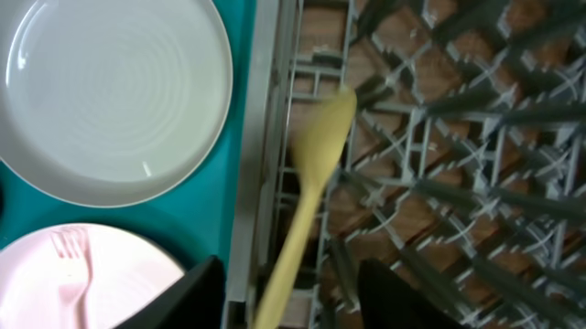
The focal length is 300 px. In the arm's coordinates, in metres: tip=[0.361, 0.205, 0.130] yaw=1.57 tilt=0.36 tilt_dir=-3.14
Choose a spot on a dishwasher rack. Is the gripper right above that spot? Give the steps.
Dishwasher rack: pixel (471, 160)
Going straight down, the gripper lands at: (291, 200)
Offset right in the image ≈ 0.128 m
Offset up in the image ≈ 0.030 m
Image right, in the arm's axes = (cos(yaw), sin(yaw)) = (cos(1.57), sin(1.57)) = (0.001, 1.000)
Image up, in the arm's axes = (-sin(yaw), cos(yaw)) = (-1.000, 0.001)
Move = offset right * image right + offset up * image up = 0.128 * (0.001, 1.000) + 0.030 * (-1.000, 0.001) = (-0.030, 0.128) m
Target = tip + move = (0.361, 0.205) + (-0.030, 0.128) = (0.331, 0.333) m
Distance to move = sqrt((-0.030)^2 + 0.128^2) = 0.131 m
Lined up (within 0.02 m)? 0.131 >= 0.02, so no
